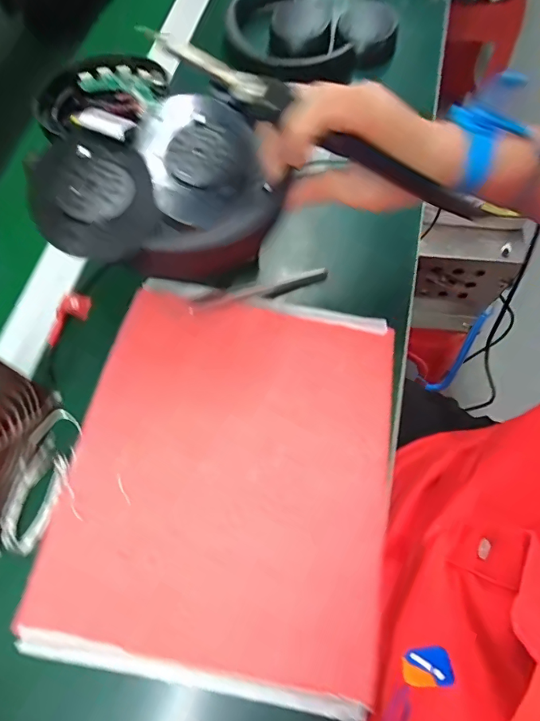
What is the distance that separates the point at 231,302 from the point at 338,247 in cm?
19.6

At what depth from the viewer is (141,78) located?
0.31 metres

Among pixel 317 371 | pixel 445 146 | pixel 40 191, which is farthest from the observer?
pixel 317 371

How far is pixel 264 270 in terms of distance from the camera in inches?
21.01

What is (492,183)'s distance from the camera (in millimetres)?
312

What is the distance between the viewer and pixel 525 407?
2.559 ft

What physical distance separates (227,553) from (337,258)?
35.1 cm

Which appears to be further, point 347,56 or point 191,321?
point 347,56

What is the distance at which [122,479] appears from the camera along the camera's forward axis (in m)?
0.32

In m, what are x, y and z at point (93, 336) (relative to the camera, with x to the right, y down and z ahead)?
(-0.162, -0.022, 0.401)

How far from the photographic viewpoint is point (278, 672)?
0.899ft

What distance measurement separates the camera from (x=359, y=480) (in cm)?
32.4

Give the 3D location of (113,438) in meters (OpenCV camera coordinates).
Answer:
(-0.119, 0.059, 0.332)

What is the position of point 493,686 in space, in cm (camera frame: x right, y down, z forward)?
(9.9, 14.4, 19.3)

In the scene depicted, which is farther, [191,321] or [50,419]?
[191,321]

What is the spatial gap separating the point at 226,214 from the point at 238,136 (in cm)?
5.4

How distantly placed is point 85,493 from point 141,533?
0.05 m

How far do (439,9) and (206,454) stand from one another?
67.5cm

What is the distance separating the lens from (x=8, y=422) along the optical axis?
29.4 cm

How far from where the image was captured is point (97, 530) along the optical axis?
30.5 centimetres

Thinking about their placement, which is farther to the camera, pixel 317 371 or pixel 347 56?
pixel 347 56

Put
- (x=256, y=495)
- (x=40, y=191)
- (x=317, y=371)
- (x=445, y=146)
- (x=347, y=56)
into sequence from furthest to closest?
(x=347, y=56) > (x=317, y=371) > (x=256, y=495) > (x=445, y=146) > (x=40, y=191)
